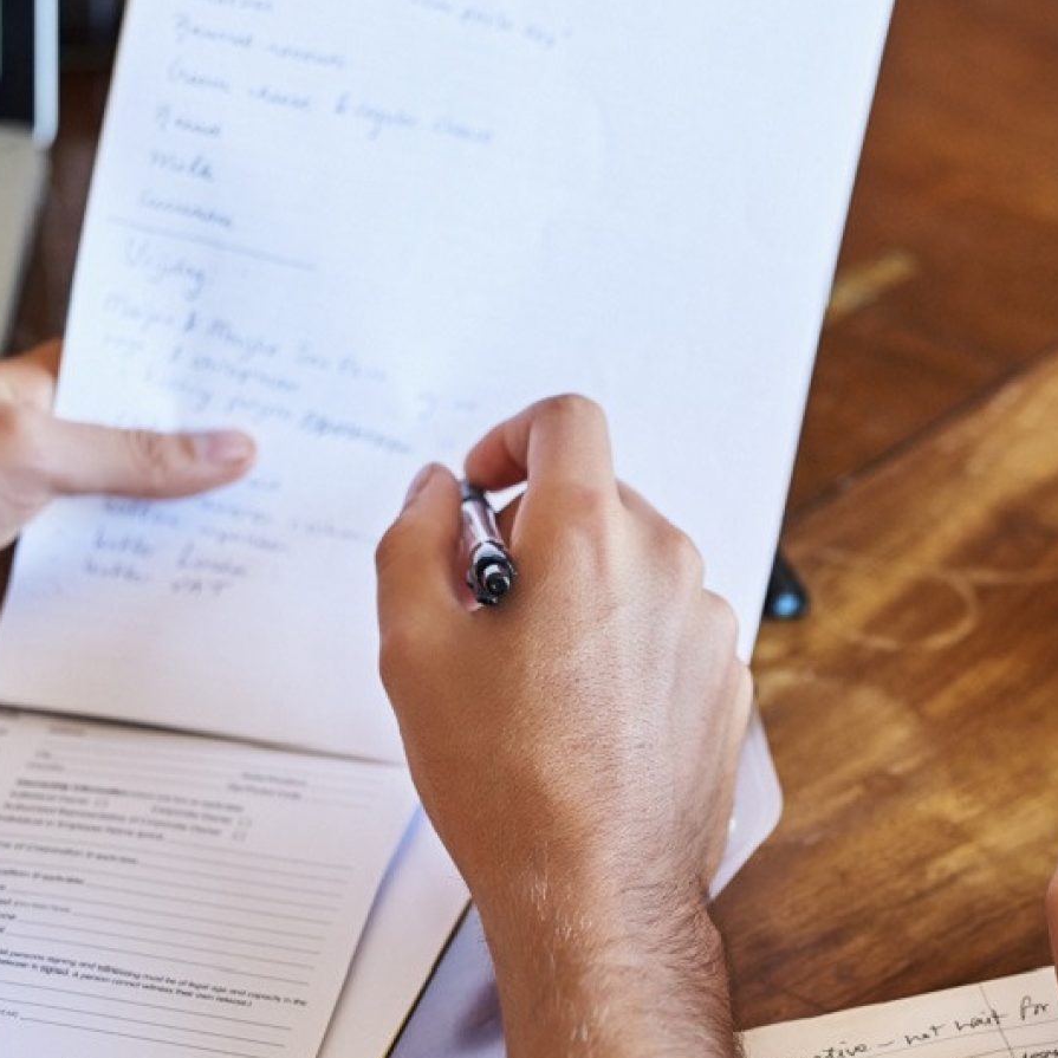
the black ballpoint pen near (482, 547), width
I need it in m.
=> 0.01 metres
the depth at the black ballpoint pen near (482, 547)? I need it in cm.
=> 71 centimetres
